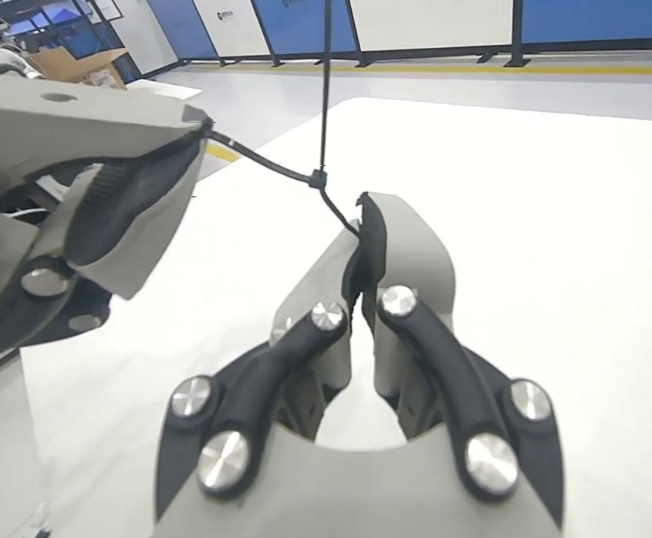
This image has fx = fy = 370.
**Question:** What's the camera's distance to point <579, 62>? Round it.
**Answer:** About 1.65 meters.

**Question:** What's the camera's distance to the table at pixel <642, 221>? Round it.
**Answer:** About 0.24 meters.

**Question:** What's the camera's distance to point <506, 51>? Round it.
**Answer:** About 1.97 meters.

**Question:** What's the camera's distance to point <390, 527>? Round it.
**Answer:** About 0.05 meters.

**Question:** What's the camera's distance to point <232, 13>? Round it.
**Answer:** About 3.43 meters.

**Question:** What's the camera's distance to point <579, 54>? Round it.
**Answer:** About 1.72 meters.

